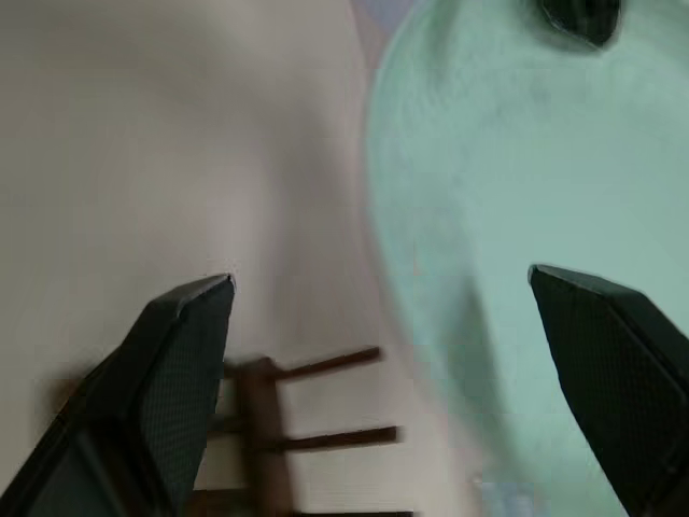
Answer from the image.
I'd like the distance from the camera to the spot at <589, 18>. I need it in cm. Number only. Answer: 16.1
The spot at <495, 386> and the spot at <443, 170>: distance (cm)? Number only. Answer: 7.0
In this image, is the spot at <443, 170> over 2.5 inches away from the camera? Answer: Yes.
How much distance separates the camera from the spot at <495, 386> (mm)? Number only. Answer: 117
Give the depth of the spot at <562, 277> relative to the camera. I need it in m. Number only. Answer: 0.090
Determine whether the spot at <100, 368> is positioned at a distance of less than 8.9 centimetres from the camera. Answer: Yes.
